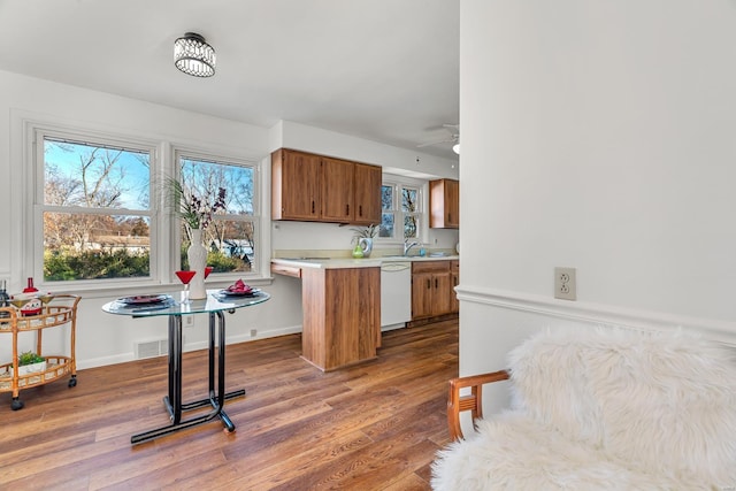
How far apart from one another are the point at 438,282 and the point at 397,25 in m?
3.31

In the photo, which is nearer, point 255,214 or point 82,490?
point 82,490

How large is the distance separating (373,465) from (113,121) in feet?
11.3

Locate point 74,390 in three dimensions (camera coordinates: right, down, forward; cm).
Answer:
(-215, 106, 248)

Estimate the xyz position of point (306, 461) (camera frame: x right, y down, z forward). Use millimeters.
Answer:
(-307, 1080, 1690)

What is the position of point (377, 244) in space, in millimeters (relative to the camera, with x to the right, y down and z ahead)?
(144, -17, 4996)

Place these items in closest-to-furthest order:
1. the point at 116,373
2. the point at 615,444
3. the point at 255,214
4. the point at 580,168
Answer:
the point at 615,444 → the point at 580,168 → the point at 116,373 → the point at 255,214

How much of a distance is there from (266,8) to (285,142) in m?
1.81

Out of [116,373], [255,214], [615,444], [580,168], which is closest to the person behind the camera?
[615,444]

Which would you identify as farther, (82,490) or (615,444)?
(82,490)

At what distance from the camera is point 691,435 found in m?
0.89

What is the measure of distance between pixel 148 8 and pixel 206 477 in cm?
249

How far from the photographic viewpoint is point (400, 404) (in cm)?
230

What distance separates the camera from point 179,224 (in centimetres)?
336

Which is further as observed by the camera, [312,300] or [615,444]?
[312,300]

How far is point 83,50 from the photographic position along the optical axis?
233cm

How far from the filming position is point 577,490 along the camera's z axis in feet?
2.70

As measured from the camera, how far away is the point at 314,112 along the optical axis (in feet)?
11.3

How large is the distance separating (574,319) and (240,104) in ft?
10.6

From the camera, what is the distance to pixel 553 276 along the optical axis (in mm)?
1343

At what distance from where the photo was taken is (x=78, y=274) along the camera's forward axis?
9.70 ft

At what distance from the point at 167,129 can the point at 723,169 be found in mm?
3865

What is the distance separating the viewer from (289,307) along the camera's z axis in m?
4.01
